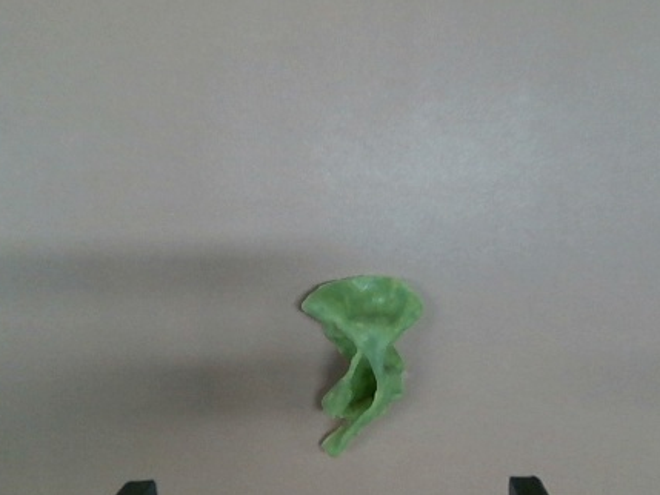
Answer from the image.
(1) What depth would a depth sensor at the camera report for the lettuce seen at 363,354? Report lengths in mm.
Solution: It's about 371 mm away.
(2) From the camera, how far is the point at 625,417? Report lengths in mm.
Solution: 405 mm from the camera.
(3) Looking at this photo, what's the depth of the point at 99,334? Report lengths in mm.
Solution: Depth: 404 mm.
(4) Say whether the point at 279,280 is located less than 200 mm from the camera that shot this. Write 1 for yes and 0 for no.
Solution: 0
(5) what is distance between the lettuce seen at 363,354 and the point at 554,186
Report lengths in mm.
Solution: I get 173 mm.
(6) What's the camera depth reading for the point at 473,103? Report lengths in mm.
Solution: I'd say 396 mm.
